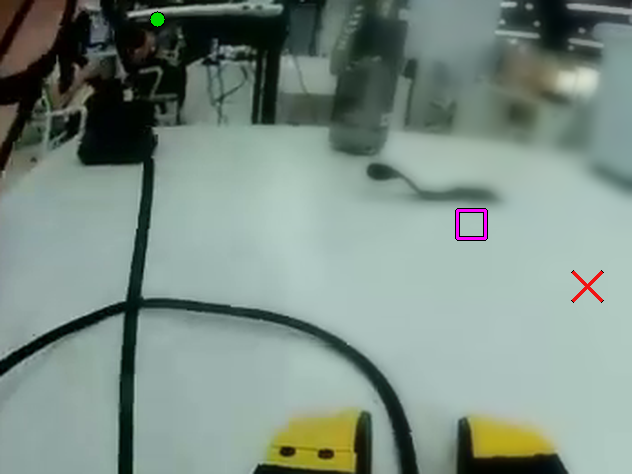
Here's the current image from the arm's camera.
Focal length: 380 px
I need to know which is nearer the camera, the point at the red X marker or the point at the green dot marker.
The point at the red X marker
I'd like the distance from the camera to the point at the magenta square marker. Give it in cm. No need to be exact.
29 centimeters
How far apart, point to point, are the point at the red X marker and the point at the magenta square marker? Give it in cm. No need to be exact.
11 centimeters
